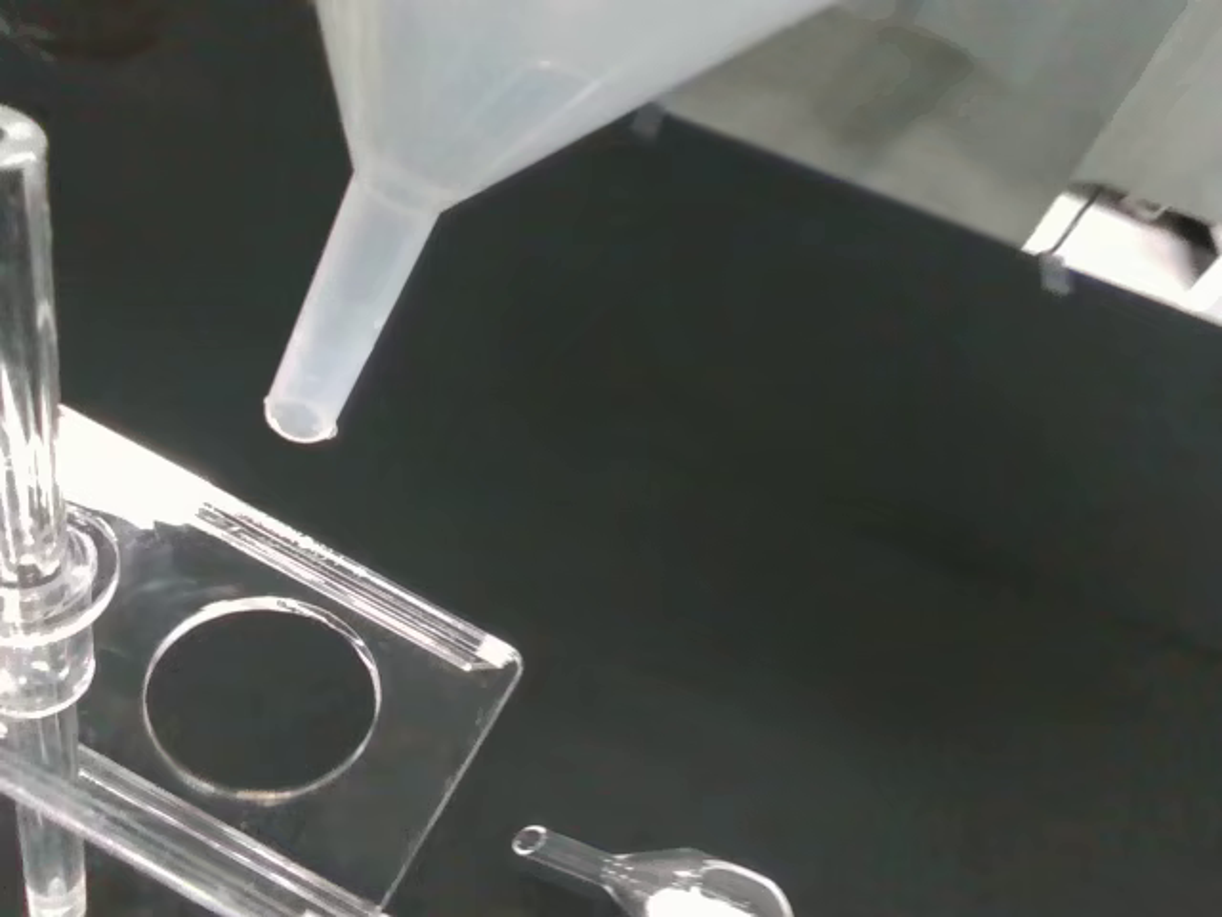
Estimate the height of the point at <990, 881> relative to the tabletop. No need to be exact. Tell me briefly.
Its height is 0.00 m.
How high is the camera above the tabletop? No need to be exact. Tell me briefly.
The camera is at 0.40 m.
